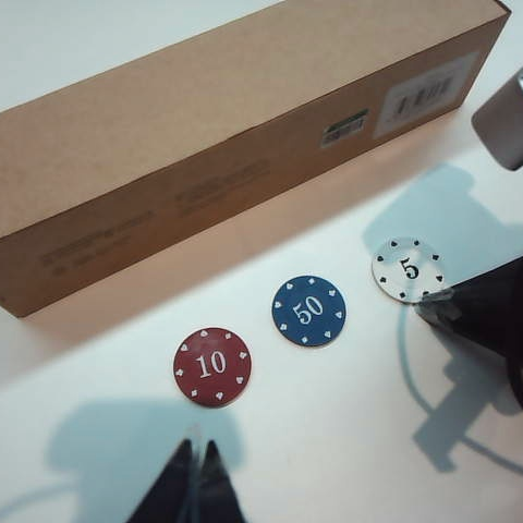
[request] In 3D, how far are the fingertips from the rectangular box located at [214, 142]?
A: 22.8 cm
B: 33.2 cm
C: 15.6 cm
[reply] C
